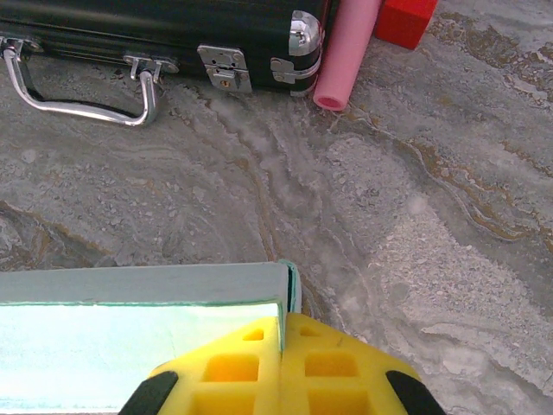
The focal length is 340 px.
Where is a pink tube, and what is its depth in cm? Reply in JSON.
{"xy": [356, 16], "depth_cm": 20.9}
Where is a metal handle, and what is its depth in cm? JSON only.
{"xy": [18, 69], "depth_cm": 22.1}
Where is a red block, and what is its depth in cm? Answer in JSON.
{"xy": [403, 19], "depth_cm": 21.1}
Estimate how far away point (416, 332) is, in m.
0.193
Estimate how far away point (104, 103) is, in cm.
23.8
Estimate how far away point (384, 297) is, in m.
0.199
